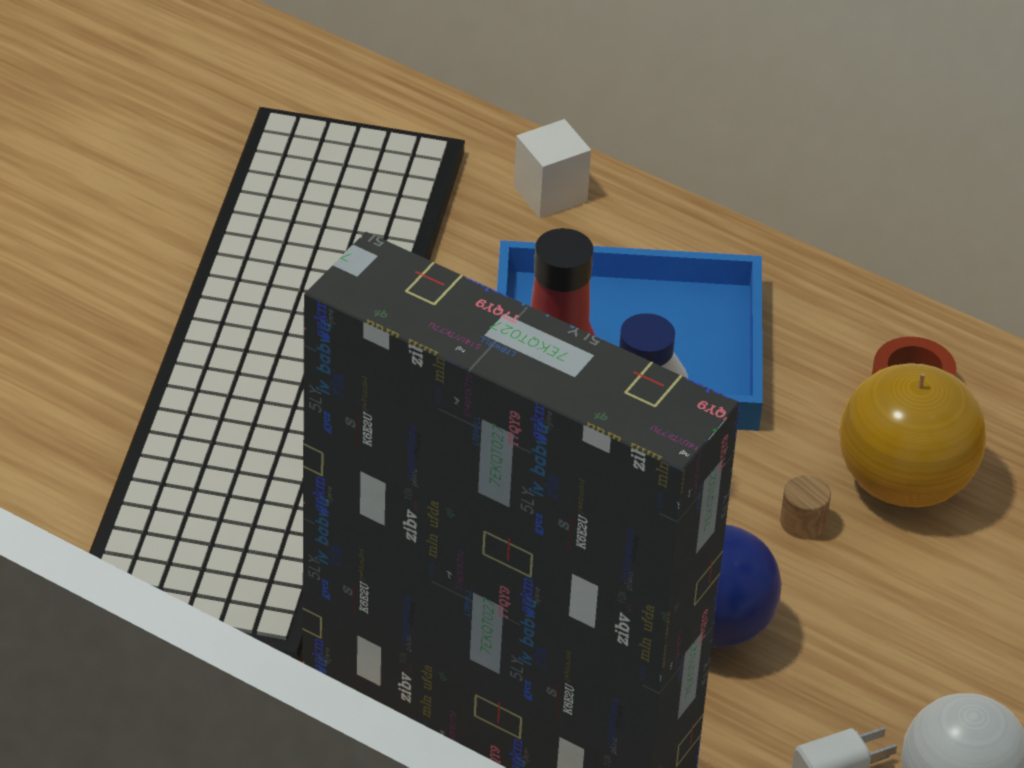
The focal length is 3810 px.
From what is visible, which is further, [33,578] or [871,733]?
[871,733]

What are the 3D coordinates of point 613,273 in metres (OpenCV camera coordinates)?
(0.061, -0.066, 2.273)

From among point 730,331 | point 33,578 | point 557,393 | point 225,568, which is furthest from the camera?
point 730,331

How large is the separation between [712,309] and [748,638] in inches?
10.91

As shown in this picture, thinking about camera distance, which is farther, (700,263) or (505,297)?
(700,263)

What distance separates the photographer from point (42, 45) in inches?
94.93

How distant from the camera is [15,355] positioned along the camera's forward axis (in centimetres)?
221.2

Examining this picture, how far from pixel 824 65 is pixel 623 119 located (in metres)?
0.192

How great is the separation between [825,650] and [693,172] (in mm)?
677

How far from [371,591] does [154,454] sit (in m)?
0.235

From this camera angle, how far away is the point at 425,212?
7.525 ft

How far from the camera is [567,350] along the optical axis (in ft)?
5.951

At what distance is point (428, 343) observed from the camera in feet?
5.949

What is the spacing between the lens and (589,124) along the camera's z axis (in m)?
2.714

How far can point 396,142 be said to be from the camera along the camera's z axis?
233.3 cm

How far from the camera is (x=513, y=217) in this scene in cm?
231.5

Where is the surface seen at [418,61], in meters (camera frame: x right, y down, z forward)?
(-0.068, -0.235, 2.773)
